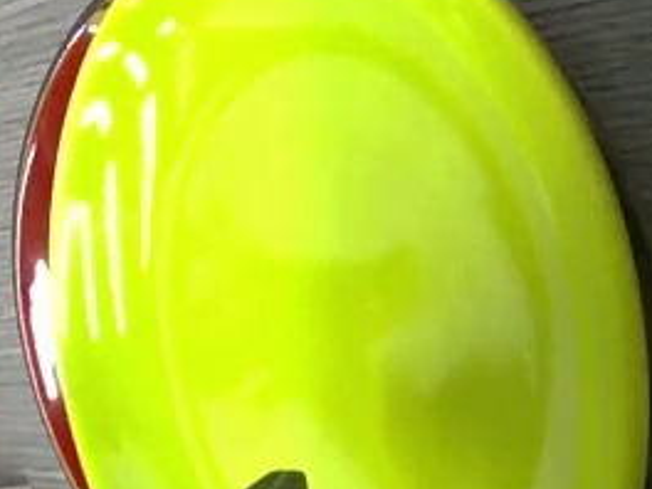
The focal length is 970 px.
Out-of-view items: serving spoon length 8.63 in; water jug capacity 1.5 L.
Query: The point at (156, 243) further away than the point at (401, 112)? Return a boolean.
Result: True
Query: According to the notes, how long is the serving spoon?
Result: 8.63 in
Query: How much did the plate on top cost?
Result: The photo can't show what the plate cost, so I can't tell.
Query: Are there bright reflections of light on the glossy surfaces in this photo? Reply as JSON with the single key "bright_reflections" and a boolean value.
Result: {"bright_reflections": true}
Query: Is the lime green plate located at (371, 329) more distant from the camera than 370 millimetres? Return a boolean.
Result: False
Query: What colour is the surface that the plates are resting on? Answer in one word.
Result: Grey
